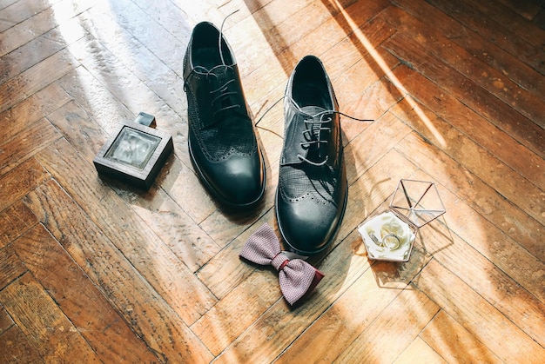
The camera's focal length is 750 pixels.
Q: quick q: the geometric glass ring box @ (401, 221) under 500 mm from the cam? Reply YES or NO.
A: NO.
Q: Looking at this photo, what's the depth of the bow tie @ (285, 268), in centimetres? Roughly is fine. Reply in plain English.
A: The bow tie @ (285, 268) appears at a camera distance of 98 cm.
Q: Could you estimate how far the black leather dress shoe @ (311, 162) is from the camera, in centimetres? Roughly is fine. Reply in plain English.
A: The range from the camera to the black leather dress shoe @ (311, 162) is 101 cm.
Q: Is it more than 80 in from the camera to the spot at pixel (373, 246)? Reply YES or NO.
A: NO.
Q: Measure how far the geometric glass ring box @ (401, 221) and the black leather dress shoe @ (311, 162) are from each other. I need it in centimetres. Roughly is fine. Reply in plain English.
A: A string stretched from the geometric glass ring box @ (401, 221) to the black leather dress shoe @ (311, 162) would measure 15 cm.
